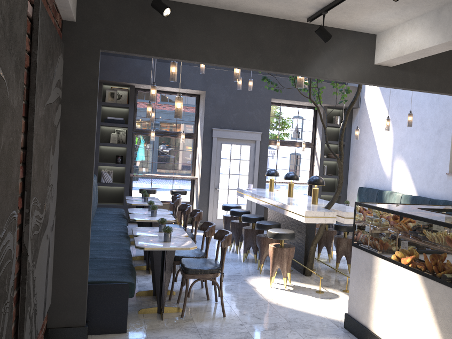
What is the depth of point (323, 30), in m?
4.03
